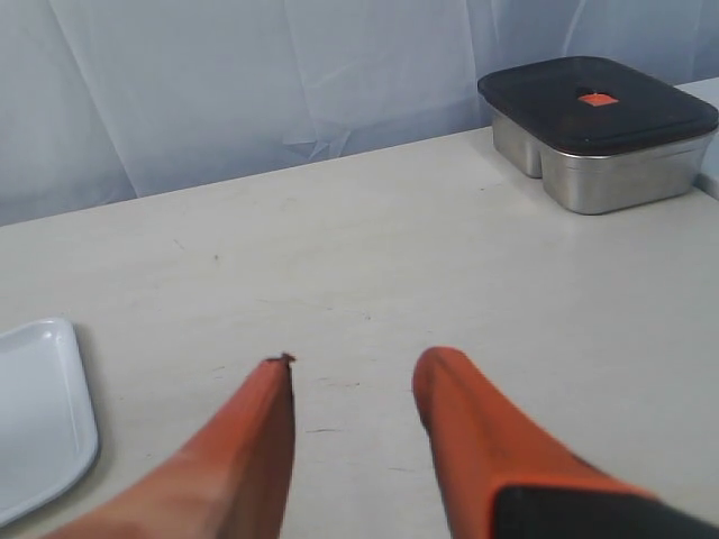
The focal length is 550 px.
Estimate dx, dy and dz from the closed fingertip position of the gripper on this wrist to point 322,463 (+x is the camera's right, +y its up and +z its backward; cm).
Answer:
(-2.2, -9.6, -21.1)

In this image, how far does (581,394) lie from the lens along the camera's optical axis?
0.345 meters

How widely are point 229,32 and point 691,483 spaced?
23.69 inches

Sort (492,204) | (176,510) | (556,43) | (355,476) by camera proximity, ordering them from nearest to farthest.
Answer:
(176,510)
(355,476)
(492,204)
(556,43)

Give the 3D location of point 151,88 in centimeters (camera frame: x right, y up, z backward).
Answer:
(-24.4, 18.6, -65.7)

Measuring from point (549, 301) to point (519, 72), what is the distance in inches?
13.31

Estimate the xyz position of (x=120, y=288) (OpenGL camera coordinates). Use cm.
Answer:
(-22.1, -3.9, -51.9)

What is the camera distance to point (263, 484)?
89mm

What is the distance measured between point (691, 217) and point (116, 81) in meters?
0.614

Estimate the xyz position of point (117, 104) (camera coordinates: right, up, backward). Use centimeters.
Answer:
(-28.5, 16.6, -66.0)

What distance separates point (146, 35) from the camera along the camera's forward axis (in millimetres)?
626

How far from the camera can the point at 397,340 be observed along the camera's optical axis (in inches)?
16.07

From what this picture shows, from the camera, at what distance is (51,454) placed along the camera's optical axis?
362 millimetres

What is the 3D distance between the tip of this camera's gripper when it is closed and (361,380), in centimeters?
26.7

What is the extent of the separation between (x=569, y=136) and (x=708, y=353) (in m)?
0.214

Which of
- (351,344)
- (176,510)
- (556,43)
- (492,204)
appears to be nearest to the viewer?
(176,510)

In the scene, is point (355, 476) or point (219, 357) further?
point (219, 357)

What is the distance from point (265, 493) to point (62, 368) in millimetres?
404

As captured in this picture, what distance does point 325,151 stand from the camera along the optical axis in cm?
74.0

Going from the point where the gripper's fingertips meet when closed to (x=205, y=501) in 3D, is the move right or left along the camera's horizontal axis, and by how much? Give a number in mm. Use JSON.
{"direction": "left", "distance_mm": 20}

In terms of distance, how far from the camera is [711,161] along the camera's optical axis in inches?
20.91

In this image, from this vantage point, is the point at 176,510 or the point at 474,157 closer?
the point at 176,510

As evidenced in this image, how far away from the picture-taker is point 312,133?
2.372 feet

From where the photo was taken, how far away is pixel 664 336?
37.6 centimetres

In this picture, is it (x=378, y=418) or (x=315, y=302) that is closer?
(x=378, y=418)

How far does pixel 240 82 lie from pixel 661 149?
18.13 inches

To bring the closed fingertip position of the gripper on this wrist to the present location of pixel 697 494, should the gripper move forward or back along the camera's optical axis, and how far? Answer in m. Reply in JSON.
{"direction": "forward", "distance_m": 0.163}
